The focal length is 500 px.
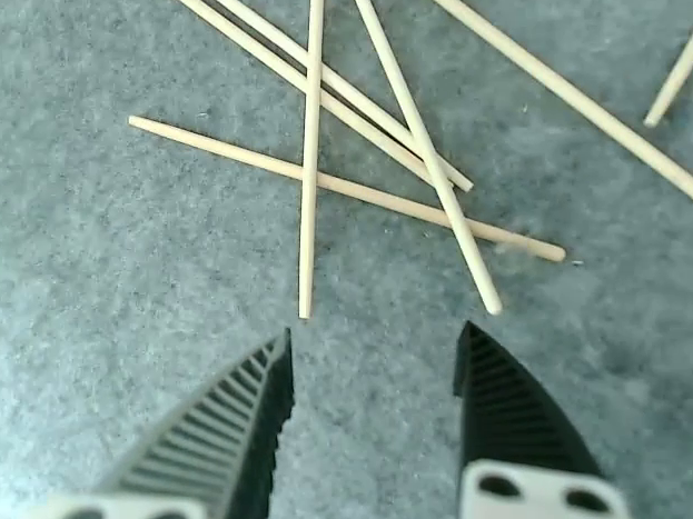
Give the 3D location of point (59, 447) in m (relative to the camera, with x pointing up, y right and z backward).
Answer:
(-0.083, -0.127, -0.223)

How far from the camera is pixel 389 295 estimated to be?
0.633 ft

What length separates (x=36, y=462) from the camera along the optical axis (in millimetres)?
226

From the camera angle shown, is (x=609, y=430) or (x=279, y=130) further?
(x=279, y=130)

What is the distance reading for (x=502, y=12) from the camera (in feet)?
0.61

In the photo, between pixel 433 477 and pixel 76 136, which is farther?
pixel 76 136

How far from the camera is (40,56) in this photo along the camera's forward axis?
0.23 m

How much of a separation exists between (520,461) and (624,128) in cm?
14.1

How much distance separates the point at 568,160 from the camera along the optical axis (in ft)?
0.59

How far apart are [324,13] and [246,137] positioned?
58 mm

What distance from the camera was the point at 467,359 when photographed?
11.1 centimetres

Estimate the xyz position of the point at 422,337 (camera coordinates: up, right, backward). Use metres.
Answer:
(-0.030, 0.029, -0.191)

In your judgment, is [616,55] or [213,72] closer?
[616,55]

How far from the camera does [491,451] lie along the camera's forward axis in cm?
8.3

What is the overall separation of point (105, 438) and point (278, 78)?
6.69 inches

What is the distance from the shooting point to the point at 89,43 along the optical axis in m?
0.22

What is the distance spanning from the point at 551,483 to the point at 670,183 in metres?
0.14

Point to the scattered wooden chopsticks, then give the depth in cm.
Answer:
[310, 157], 19.7 cm
